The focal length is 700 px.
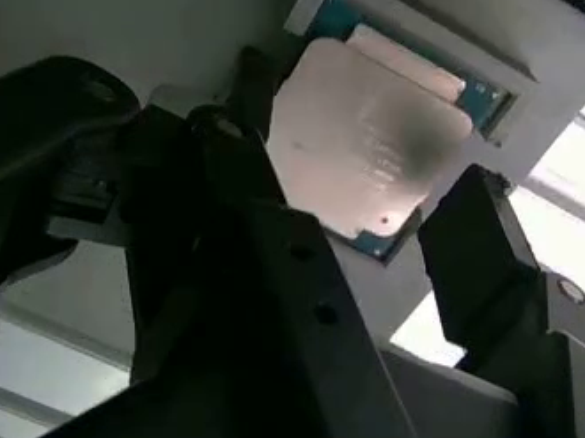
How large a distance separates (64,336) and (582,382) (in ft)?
0.576

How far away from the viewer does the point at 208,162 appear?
0.334ft

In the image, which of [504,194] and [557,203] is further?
[557,203]

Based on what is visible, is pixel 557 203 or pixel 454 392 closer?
pixel 454 392

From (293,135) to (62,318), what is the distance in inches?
3.89

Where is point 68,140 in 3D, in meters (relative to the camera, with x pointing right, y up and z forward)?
(-0.030, 0.011, 0.095)

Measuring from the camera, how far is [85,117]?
0.099m

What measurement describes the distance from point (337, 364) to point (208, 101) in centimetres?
6.8

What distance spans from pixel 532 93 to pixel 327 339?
0.102 m

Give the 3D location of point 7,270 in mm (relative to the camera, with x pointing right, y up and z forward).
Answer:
(-38, -7, 97)

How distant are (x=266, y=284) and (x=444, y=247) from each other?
0.072m

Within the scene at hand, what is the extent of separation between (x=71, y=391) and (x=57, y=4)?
0.435 feet

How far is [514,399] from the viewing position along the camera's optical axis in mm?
93

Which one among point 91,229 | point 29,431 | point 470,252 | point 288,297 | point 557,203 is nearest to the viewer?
point 288,297

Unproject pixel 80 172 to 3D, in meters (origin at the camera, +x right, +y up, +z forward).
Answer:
(-0.030, 0.007, 0.102)

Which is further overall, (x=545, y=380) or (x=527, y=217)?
(x=527, y=217)

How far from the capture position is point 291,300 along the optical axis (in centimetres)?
7.8

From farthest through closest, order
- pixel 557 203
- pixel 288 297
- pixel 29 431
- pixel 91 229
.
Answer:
pixel 29 431, pixel 557 203, pixel 91 229, pixel 288 297

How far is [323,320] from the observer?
0.081 m

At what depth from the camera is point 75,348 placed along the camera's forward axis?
0.228m

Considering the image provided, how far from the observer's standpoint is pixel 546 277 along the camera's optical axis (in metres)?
0.119

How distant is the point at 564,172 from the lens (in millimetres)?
185

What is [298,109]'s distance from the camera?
156mm
